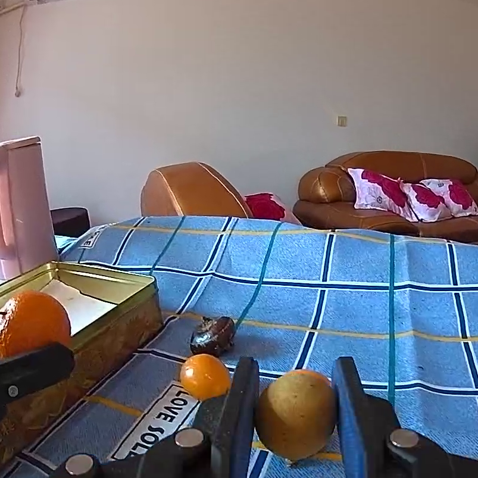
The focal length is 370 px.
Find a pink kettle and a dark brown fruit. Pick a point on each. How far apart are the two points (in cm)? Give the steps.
Pink kettle: pixel (11, 209), depth ≈ 42.4 cm
Dark brown fruit: pixel (213, 328), depth ≈ 31.4 cm
Difference across the image ≈ 38.1 cm
Depth difference = 42.4 − 31.4 = 11.0 cm
Straight-line distance = √(difference across the image² + depth difference²) = √(38.1² + 11.0²) = 39.7 cm
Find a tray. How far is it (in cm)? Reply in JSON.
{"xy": [97, 280], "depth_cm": 40.1}
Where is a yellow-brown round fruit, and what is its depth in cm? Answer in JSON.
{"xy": [296, 420], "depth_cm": 9.8}
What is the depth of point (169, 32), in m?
2.075
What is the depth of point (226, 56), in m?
2.308
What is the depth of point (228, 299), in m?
0.417
